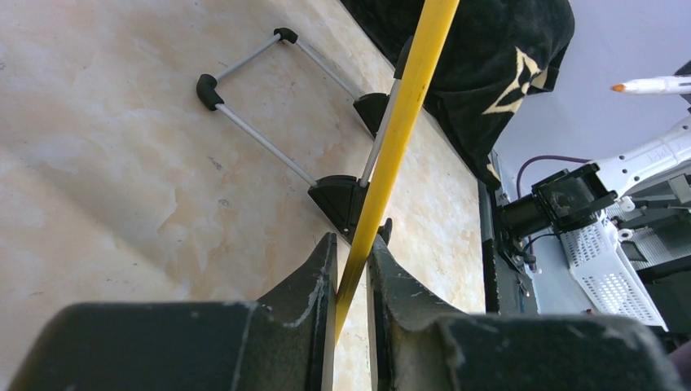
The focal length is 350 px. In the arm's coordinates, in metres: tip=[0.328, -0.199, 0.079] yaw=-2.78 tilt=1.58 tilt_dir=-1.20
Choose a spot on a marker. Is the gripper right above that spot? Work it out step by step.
Marker: at (666, 85)
Spot straight below the gripper: (263, 295)
Gap right in the picture ≈ 0.110 m
Gap up in the picture ≈ 0.084 m
Picture right, in the arm's axes = (cos(yaw), sin(yaw)) = (cos(-2.78), sin(-2.78)) = (-0.935, -0.354)
Picture up, in the arm's axes = (-sin(yaw), cos(yaw)) = (0.354, -0.935)
Move = gap right × picture right + gap up × picture up = 0.110 × (-0.935, -0.354) + 0.084 × (0.354, -0.935) = (-0.073, -0.117) m
New position = tip + move = (0.328, -0.199) + (-0.073, -0.117) = (0.255, -0.316) m
Distance to move = √((-0.073)² + (-0.117)²) = 0.138 m
Lined up (within 0.02 m)? 0.138 ≥ 0.02, so no
